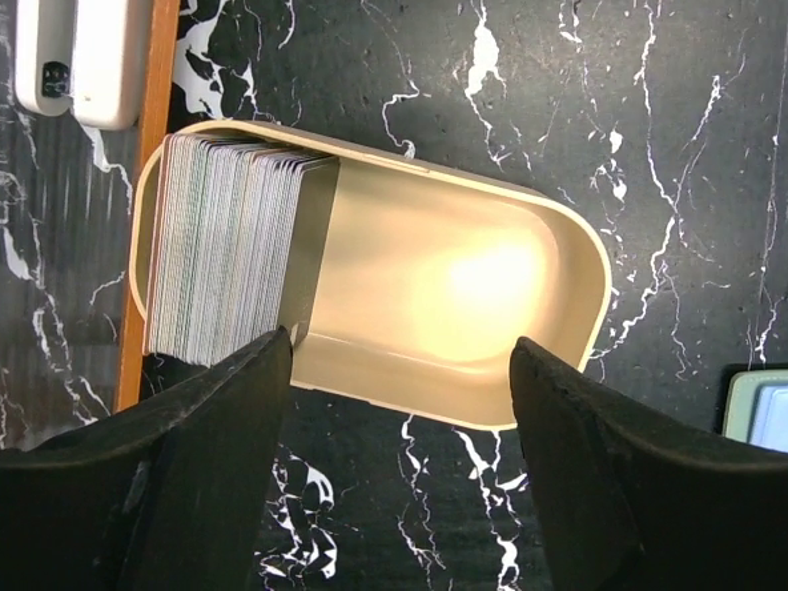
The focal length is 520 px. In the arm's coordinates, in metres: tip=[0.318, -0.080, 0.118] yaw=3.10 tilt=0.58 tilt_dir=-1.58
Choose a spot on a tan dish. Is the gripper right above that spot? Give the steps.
Tan dish: pixel (447, 264)
Where the gripper would land: (407, 255)
Offset right in the image ~ 0.019 m
Offset up in the image ~ -0.004 m
Image right, in the arm's axes = (cos(yaw), sin(yaw)) = (cos(3.10), sin(3.10)) = (-0.999, 0.042)
Image up, in the arm's axes = (-sin(yaw), cos(yaw)) = (-0.042, -0.999)
Move = offset right * image right + offset up * image up = 0.019 * (-0.999, 0.042) + (-0.004) * (-0.042, -0.999) = (-0.019, 0.005) m
Target = tip + move = (0.318, -0.080) + (-0.019, 0.005) = (0.299, -0.075) m
Length of the move = sqrt((-0.019)**2 + 0.005**2) = 0.01965 m
Lined up (within 0.02 m)? 0.01965 < 0.02, so yes
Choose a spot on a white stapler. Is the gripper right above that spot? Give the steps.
White stapler: pixel (84, 1)
Where the gripper would land: (407, 255)
Offset right in the image ~ -0.120 m
Offset up in the image ~ 0.103 m
Image right, in the arm's axes = (cos(yaw), sin(yaw)) = (cos(3.10), sin(3.10)) = (-0.999, 0.042)
Image up, in the arm's axes = (-sin(yaw), cos(yaw)) = (-0.042, -0.999)
Move = offset right * image right + offset up * image up = -0.120 * (-0.999, 0.042) + 0.103 * (-0.042, -0.999) = (0.116, -0.108) m
Target = tip + move = (0.318, -0.080) + (0.116, -0.108) = (0.434, -0.188) m
Length of the move = sqrt(0.116**2 + (-0.108)**2) = 0.158 m
Lined up (within 0.02 m)? 0.158 >= 0.02, so no
